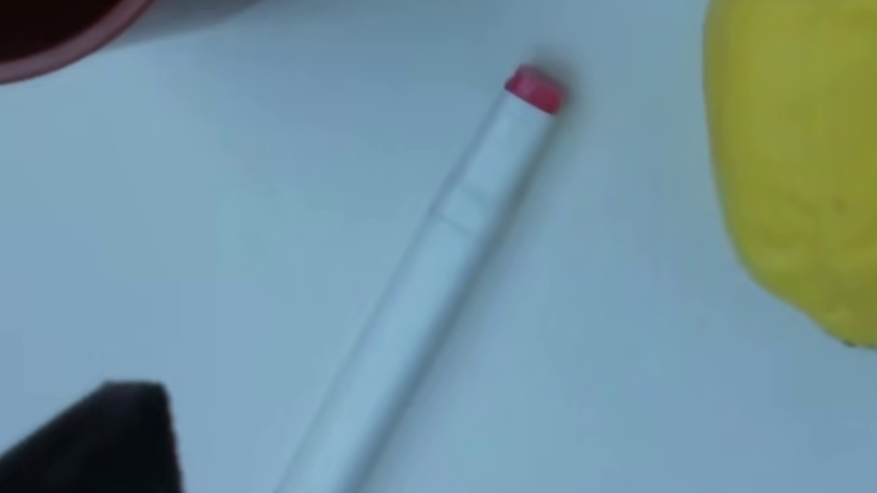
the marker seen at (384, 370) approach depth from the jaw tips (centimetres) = 14.2
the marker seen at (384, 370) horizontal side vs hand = left
